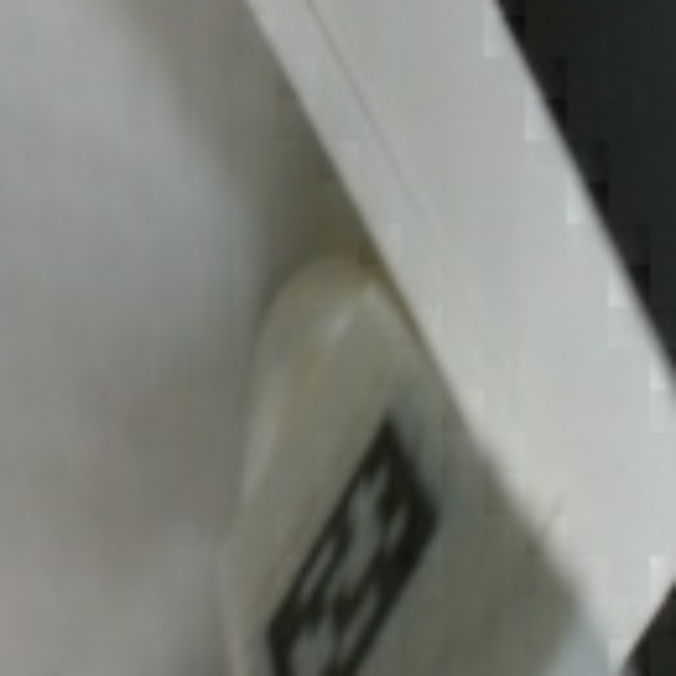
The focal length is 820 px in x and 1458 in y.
In terms of distance to the camera, which is greater: the point seen at (351, 538) or the point seen at (39, 236)?
Answer:
point seen at (39, 236)
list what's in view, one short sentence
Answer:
A white diagonal bar, a pale rounded part carrying a marker, a plain light grey surface and a dark area at the right.
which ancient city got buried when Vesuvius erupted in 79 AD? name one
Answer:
Pompeii
Pixel (2, 569) is how far from the camera, in metres? Number only.
Answer:
0.155
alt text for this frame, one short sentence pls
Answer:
A blurry close-up of a pale rounded part with a black-and-white marker, beside a white diagonal bar.
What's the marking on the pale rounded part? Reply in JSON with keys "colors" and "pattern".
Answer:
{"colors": ["black", "white"], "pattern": "blocky shapes inside a dark border"}
